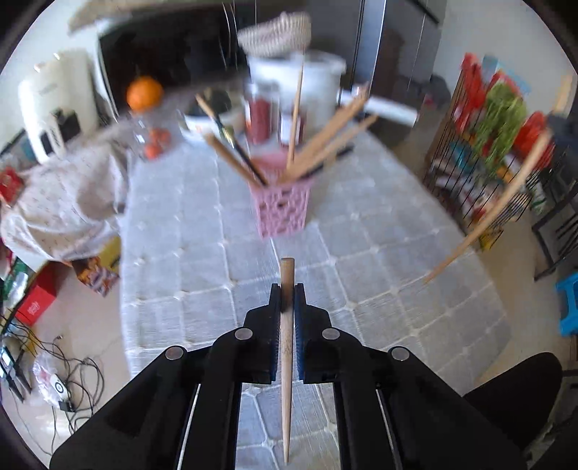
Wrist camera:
Question: Give an estimate of the distance between the point at (341,341) and the point at (102,208). Answer in centimeters. Use a full sentence.
Answer: In the real scene, the point at (341,341) and the point at (102,208) are separated by 70.3 centimeters, point to point.

Question: How far is the point at (312,424) from where the picture was taken? Answer in centimeters. Use a full sentence.
Answer: From the viewpoint of this photo, the point at (312,424) is 18.4 centimeters away.

Question: I'd like to know the distance between the point at (341,204) and the point at (468,230). Answer in centimeters. Use a full sentence.
Answer: The point at (341,204) and the point at (468,230) are 43.3 centimeters apart.

